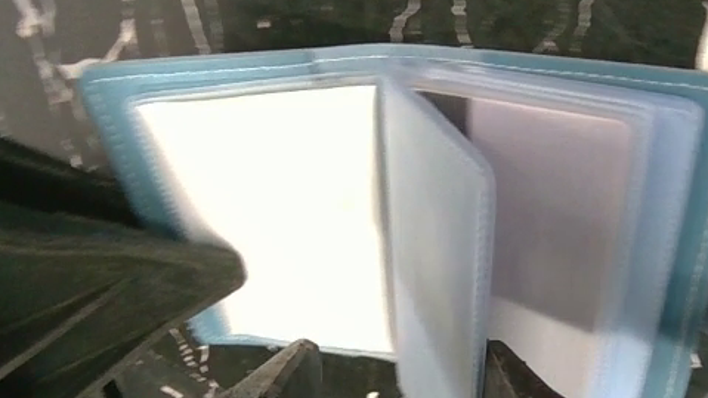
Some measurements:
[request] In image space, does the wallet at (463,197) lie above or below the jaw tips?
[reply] Above.
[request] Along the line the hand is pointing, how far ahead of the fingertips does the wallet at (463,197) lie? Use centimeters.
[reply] 1.5 cm.
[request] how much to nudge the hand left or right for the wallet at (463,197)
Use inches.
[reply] Right 0.6 in.
